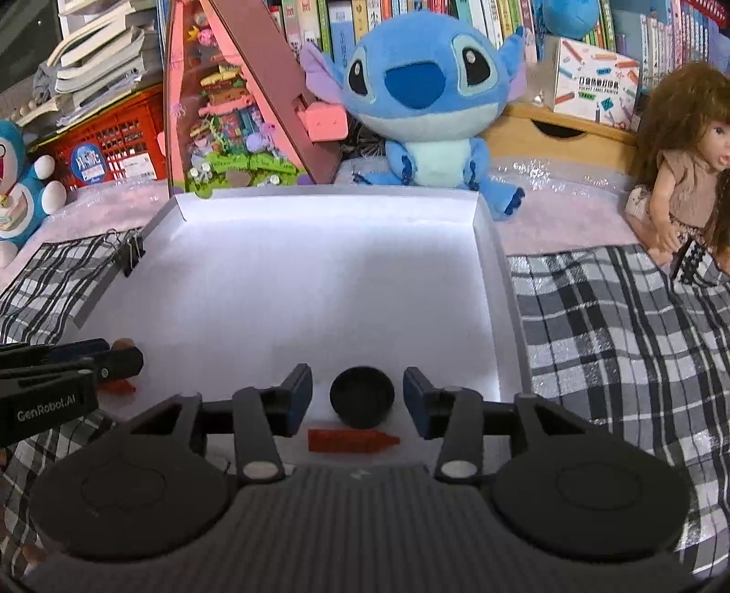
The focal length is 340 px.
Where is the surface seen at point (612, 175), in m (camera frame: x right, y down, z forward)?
(0.312, -0.143, 0.319)

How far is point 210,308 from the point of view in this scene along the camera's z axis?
232mm

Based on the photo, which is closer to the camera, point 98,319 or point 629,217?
point 98,319

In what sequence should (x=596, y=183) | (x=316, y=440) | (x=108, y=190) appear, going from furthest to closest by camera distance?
(x=108, y=190) > (x=596, y=183) > (x=316, y=440)

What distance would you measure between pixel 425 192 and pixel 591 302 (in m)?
0.16

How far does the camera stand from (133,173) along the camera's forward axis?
16.03 inches

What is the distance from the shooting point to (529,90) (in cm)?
31.1

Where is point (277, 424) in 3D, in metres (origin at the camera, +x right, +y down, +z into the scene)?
(-0.022, 0.036, 0.085)

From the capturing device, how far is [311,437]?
0.16m

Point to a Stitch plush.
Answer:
[424, 105]

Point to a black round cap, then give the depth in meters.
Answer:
[362,397], 0.171 meters

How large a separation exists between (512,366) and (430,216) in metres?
0.16

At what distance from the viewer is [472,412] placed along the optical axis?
7.8 cm

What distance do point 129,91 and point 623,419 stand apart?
0.56 meters

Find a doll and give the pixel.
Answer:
(685, 151)

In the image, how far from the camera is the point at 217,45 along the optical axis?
221 millimetres

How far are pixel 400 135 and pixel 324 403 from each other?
0.22 meters

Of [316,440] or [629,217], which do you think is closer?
[316,440]

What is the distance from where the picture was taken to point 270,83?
0.26 meters

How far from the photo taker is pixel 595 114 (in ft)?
0.97
